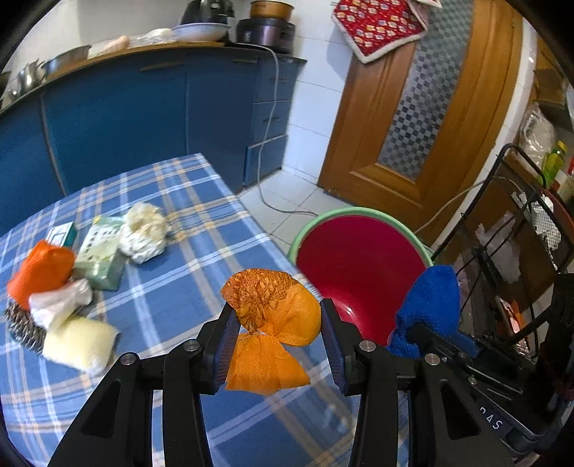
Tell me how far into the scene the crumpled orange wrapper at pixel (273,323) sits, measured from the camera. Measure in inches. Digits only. 4.0
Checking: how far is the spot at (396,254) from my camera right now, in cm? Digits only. 36.4
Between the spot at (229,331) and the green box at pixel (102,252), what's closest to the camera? spot at (229,331)
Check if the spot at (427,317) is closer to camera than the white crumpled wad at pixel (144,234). yes
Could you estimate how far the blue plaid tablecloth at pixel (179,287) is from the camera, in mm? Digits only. 195
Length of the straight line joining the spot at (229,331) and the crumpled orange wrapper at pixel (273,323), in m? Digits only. 0.022
